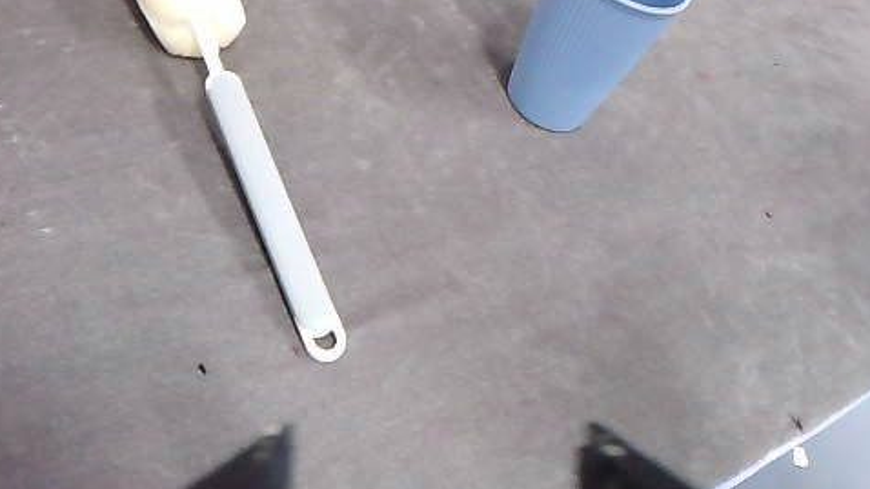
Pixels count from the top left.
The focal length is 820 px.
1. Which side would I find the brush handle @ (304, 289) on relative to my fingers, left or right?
left
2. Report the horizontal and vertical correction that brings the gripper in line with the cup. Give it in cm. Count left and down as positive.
[-8.8, -4.0]
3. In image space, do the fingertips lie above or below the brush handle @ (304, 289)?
below
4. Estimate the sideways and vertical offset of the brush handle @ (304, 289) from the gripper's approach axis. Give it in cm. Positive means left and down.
[6.1, 6.3]
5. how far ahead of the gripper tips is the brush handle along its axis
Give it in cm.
24.1
